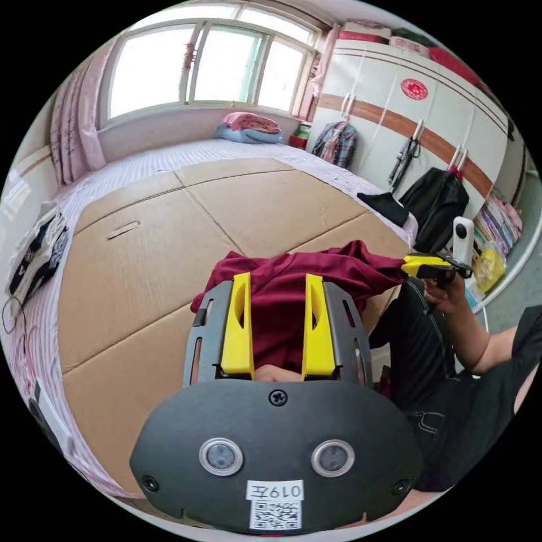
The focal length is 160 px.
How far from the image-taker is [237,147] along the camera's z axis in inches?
54.80

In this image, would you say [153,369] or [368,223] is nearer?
[153,369]

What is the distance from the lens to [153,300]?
299mm

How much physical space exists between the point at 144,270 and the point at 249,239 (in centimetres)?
30.9

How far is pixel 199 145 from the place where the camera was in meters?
1.361

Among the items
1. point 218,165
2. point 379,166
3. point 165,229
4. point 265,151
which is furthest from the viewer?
point 379,166

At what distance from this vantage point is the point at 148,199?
0.545m

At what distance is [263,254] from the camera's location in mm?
438

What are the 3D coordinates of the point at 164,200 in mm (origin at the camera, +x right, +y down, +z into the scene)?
(-458, -317, 544)

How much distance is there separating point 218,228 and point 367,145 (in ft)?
9.356

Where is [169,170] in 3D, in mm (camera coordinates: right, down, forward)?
(-711, -723, 819)

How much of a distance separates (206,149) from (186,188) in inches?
41.39

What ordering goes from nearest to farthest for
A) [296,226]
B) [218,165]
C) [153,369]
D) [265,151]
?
[153,369], [296,226], [218,165], [265,151]

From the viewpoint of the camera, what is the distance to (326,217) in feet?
2.116

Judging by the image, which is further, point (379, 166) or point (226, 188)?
point (379, 166)

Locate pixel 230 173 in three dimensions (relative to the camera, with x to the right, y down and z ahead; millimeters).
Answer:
(-249, -605, 815)

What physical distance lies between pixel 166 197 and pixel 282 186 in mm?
579

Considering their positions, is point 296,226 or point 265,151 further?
point 265,151

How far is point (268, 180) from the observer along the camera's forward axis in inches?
31.60

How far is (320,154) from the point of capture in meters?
2.171

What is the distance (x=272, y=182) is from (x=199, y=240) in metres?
0.589

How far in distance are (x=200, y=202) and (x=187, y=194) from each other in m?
0.112

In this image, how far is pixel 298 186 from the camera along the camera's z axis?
819 mm
